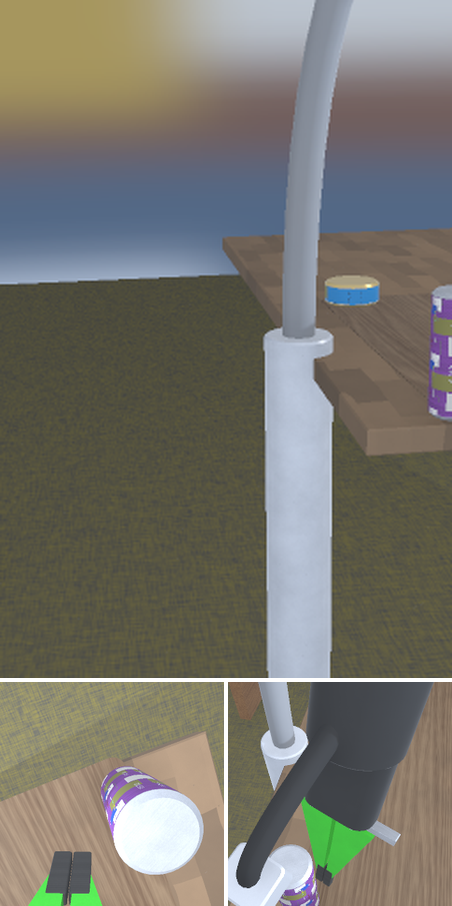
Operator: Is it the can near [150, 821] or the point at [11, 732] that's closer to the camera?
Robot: the can near [150, 821]
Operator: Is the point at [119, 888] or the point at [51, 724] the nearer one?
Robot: the point at [119, 888]
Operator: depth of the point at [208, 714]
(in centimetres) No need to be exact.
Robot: 103 cm
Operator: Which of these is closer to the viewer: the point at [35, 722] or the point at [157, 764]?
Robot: the point at [157, 764]
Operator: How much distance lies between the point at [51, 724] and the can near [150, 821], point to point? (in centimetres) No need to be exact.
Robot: 92 cm
